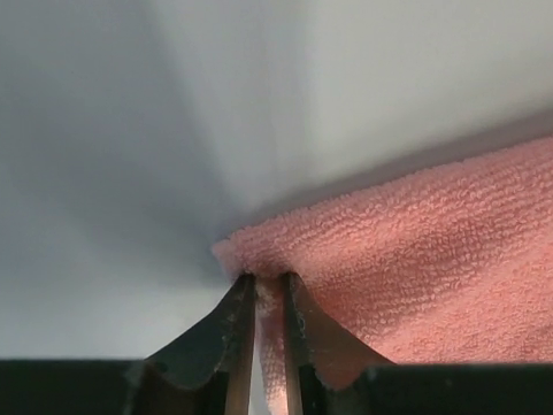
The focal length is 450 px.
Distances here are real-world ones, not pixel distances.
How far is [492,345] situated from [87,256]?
16.2 cm

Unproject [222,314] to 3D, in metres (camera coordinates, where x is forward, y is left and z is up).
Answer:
(0.105, 0.013, -0.025)

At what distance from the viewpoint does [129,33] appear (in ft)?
0.326

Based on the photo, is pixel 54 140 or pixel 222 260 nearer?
pixel 54 140

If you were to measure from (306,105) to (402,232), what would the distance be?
54 mm

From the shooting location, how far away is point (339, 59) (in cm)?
11.2

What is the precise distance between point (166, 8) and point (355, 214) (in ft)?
0.252

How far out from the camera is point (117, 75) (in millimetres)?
104

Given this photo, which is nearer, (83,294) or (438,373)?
(438,373)

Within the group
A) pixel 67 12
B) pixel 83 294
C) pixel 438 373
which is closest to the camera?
pixel 438 373

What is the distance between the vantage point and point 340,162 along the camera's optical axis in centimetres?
12.9

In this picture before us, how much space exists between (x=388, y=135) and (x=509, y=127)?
3.7 centimetres

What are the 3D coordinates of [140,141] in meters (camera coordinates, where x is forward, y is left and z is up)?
(0.115, 0.034, 0.017)

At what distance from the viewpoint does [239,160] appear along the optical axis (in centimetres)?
12.3

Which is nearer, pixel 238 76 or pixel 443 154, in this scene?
pixel 238 76

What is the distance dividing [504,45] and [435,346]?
116 mm

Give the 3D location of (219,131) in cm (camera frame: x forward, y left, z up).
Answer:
(11.7, 1.5, 1.9)

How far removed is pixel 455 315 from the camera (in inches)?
6.72

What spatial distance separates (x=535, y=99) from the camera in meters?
0.128

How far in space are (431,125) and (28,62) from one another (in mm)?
101

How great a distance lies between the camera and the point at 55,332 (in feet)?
0.486

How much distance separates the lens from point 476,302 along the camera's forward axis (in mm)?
170

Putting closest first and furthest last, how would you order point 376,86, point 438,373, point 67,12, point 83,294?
1. point 438,373
2. point 67,12
3. point 376,86
4. point 83,294
